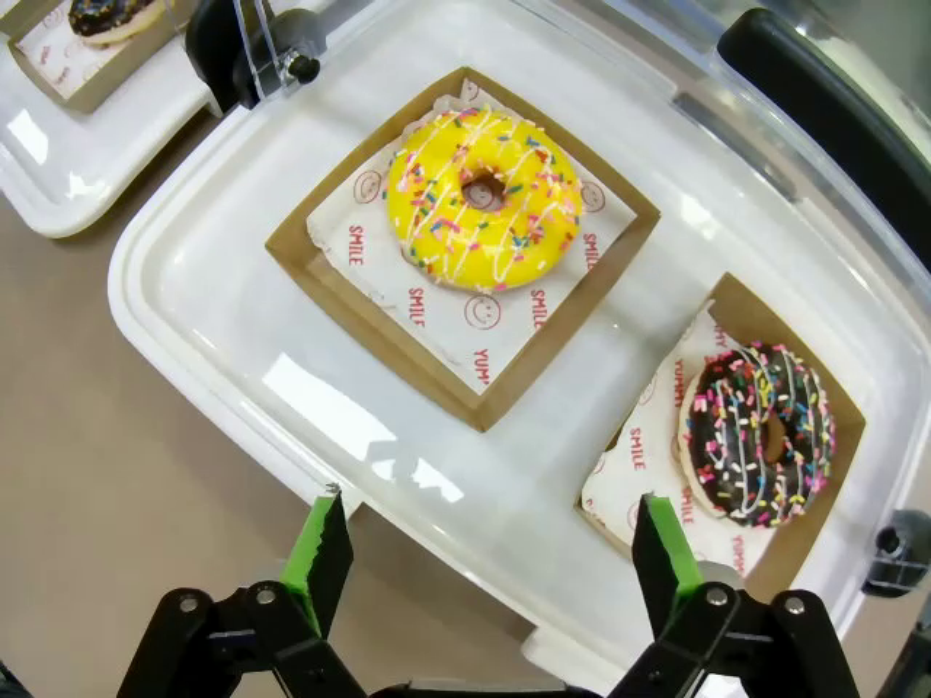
Knock the sprinkled donut at (x=754, y=384) into the yellow donut at (x=467, y=247): which way does the yellow donut at (x=467, y=247) go on camera, right or left? -> Left.
If the image were mirrored left-to-right, which side would the yellow donut at (x=467, y=247) be on relative to the sprinkled donut at (x=754, y=384), left or right? -> Right.
